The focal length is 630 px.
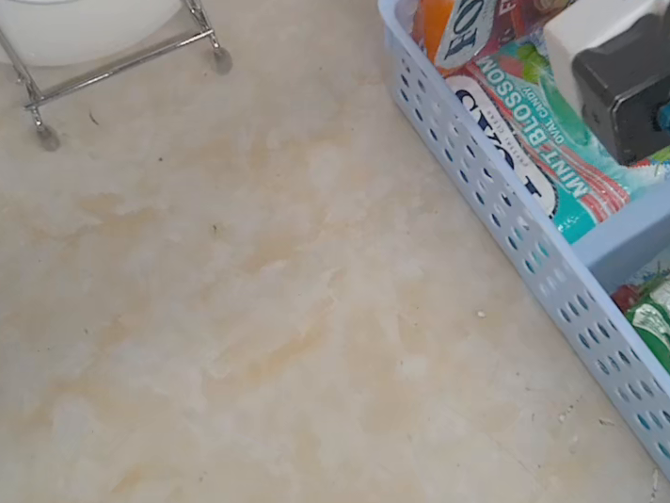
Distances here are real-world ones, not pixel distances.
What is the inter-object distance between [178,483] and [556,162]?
0.25 meters

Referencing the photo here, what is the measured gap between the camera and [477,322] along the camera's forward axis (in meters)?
0.35

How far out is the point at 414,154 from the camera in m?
0.37

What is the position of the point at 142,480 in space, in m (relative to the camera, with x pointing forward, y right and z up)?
(0.329, -0.096, -0.105)

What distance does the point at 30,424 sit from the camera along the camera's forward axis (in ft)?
1.11

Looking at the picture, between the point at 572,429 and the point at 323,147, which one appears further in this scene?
the point at 323,147

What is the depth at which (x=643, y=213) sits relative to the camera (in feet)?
1.17

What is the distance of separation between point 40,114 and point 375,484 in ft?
0.86

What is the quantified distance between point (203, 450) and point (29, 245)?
147 mm

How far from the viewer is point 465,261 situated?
355mm

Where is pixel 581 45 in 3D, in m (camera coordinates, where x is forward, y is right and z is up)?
(0.190, 0.076, 0.060)

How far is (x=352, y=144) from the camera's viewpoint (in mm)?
375

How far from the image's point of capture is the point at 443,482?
326 mm

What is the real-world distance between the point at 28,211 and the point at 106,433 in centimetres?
12.8

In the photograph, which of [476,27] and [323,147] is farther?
[323,147]

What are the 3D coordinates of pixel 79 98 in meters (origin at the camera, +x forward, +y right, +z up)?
(0.386, -0.157, 0.089)

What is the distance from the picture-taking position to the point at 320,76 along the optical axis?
0.39m

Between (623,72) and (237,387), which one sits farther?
(237,387)

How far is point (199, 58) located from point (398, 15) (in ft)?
0.46

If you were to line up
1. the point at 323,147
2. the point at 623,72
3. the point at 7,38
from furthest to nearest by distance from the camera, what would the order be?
the point at 323,147 > the point at 7,38 > the point at 623,72

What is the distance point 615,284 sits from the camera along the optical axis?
1.137 ft

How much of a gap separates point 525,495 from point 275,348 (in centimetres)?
14.2

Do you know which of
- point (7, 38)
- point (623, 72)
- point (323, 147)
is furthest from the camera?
point (323, 147)
